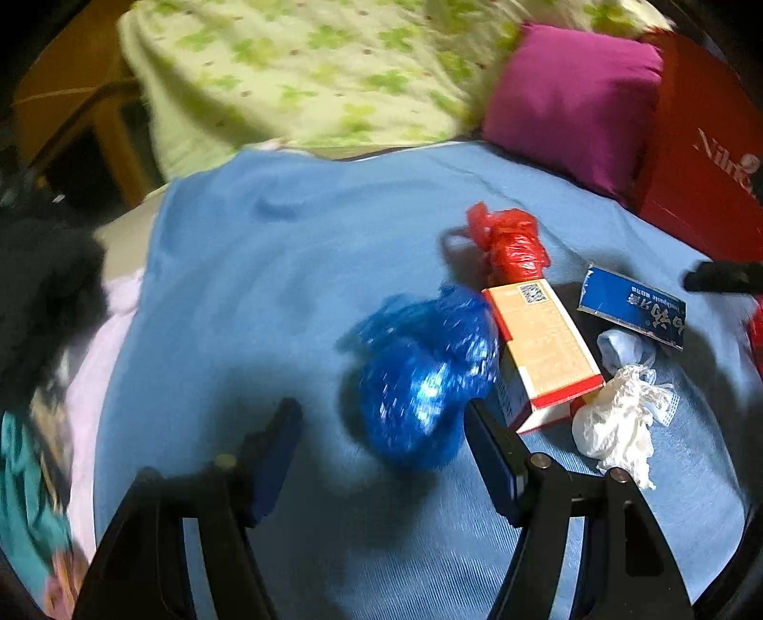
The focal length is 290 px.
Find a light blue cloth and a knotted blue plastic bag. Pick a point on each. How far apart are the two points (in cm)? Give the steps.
Light blue cloth: at (274, 250), depth ~ 32.0 cm
Knotted blue plastic bag: at (435, 352), depth ~ 13.3 cm
Gap across the image ~ 18.1 cm
Depth gap = 32.0 - 13.3 = 18.7 cm
Total distance = sqrt(gap across the image**2 + depth gap**2) = sqrt(18.1**2 + 18.7**2) = 26.0 cm
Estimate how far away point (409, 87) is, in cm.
57.2
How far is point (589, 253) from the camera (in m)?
0.235
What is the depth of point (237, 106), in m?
0.474
